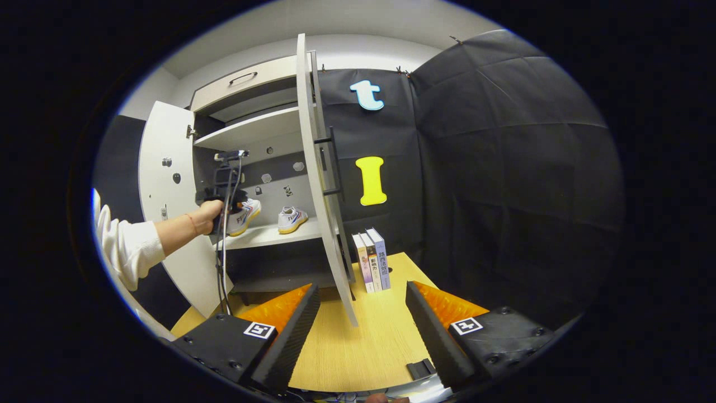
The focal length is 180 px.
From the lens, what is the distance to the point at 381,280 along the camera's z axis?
59.9 cm

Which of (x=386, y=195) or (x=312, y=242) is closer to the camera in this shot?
(x=312, y=242)

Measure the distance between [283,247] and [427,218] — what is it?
861 mm

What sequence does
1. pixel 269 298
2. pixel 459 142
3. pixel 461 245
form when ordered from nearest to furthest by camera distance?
1. pixel 269 298
2. pixel 459 142
3. pixel 461 245

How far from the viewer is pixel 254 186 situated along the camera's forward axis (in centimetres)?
71.9

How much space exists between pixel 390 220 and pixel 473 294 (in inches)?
28.31

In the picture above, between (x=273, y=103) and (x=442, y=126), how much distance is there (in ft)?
2.734

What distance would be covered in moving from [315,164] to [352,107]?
2.868 feet

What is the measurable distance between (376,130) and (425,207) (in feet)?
2.012

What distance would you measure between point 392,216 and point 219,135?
990 mm

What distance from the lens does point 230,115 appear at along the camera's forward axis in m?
0.541

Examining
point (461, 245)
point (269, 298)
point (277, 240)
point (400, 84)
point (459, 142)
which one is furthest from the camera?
point (400, 84)

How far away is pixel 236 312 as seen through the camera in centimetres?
47.2

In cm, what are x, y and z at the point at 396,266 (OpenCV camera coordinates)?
(17.4, 30.9, 75.2)

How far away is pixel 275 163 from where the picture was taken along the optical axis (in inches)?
28.38

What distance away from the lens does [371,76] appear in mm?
875

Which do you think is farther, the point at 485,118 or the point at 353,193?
the point at 353,193

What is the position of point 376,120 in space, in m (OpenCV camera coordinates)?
(0.108, -0.566, 0.935)

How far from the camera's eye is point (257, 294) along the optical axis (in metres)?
0.624

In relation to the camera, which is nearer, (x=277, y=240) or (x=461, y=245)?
(x=277, y=240)

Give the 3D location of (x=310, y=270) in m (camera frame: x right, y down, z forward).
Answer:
(-0.181, 0.276, 0.615)

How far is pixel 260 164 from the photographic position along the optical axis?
0.708 metres

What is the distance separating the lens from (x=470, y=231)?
753 mm
